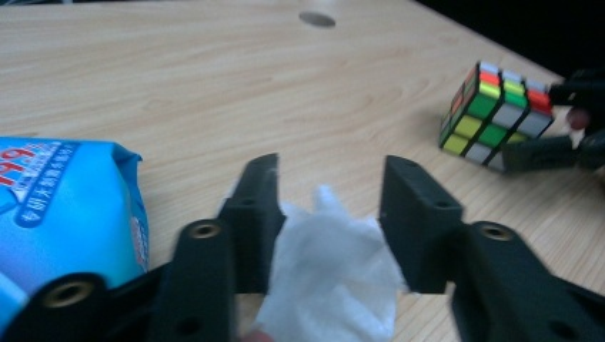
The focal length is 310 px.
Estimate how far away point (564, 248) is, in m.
0.205
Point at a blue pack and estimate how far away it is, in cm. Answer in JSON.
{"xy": [74, 217], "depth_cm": 9.3}
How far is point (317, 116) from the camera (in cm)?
25.6
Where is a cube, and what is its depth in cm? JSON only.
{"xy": [498, 114], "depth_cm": 22.2}
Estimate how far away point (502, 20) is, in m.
0.684
